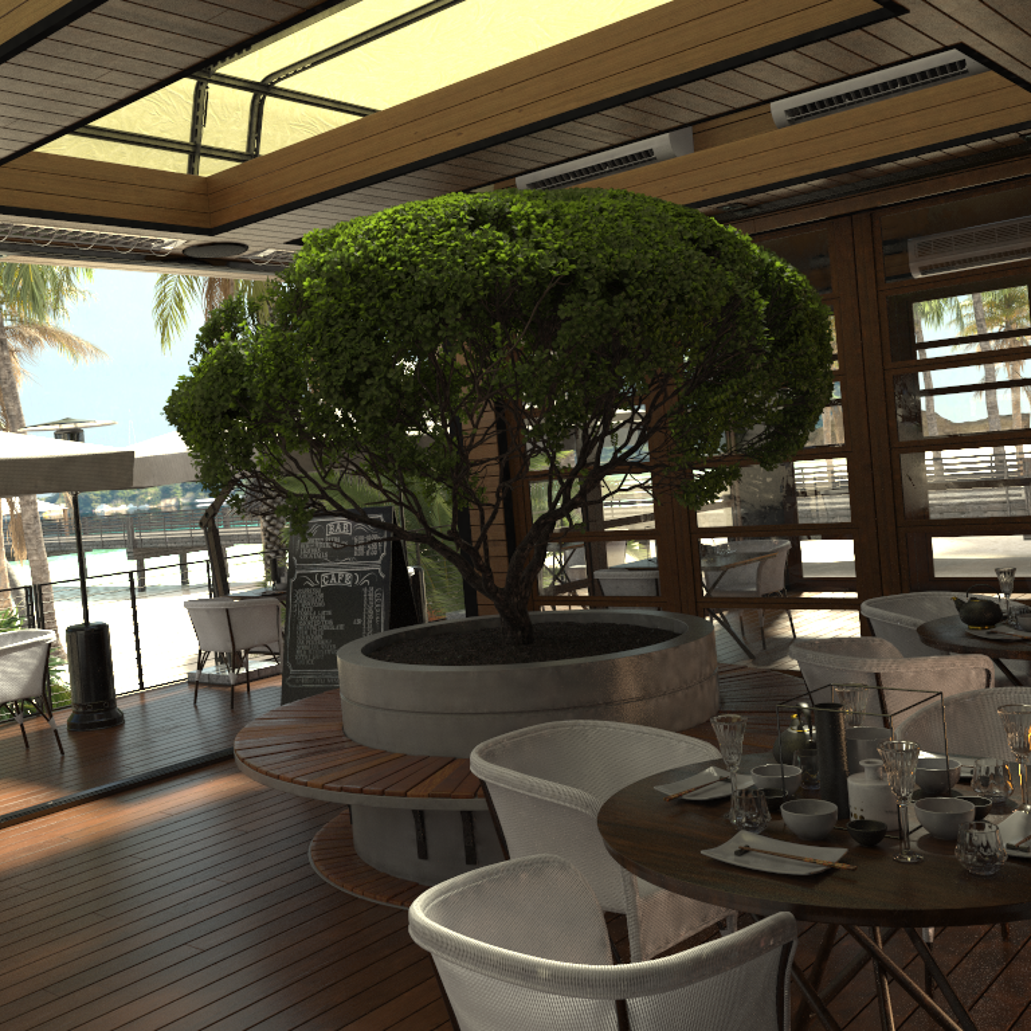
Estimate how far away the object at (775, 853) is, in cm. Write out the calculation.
Edge pixels: (702, 851), (846, 852)
True size ≈ 29.2 cm
Size in the image = √((846 - 702)² + (852 - 851)²) = 144 px
Focal length ≈ 1190 px
Depth = focal length × true size / size in the image = 1190 × 29.2 / 144 = 241.3 cm
